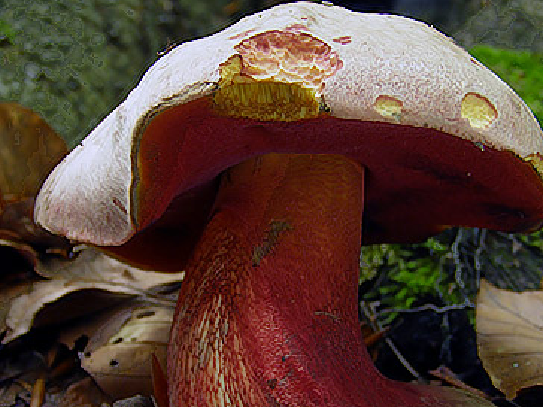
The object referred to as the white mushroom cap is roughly 10.8cm long.
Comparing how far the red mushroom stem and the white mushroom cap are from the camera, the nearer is the white mushroom cap.
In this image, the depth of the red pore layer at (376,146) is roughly 22.7cm.
